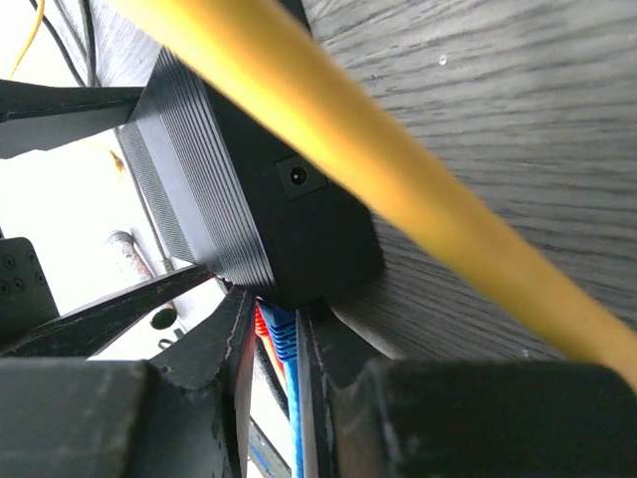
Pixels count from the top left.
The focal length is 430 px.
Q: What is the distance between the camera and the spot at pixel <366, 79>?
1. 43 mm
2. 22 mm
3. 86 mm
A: 3
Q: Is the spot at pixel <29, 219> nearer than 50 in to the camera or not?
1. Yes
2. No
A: 1
